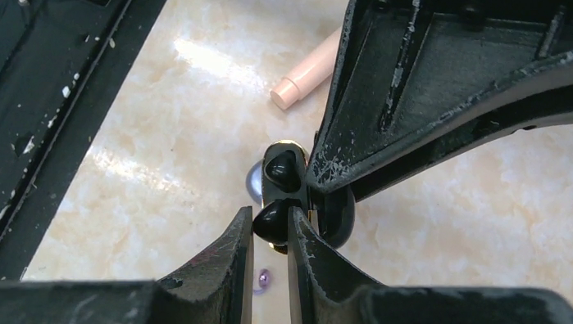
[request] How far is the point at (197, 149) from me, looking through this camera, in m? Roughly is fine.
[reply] 0.36
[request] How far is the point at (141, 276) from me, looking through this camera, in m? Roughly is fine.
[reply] 0.33
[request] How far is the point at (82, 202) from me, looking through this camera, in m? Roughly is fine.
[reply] 0.33
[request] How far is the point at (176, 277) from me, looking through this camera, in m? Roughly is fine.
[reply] 0.08
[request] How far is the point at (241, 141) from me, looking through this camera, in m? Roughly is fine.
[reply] 0.37
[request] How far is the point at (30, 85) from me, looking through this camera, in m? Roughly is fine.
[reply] 0.34
